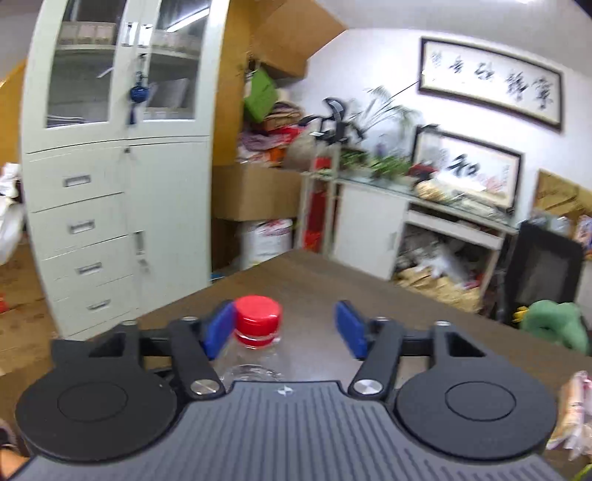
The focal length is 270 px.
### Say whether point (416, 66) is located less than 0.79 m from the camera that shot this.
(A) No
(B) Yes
(A) No

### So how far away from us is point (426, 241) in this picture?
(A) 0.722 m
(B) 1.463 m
(B) 1.463 m

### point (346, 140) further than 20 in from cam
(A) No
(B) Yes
(B) Yes

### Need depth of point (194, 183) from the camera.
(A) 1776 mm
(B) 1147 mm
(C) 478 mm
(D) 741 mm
(B) 1147 mm

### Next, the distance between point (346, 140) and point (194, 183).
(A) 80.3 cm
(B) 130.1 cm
(A) 80.3 cm

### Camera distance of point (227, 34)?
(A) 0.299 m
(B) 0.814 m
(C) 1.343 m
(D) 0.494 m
(C) 1.343 m

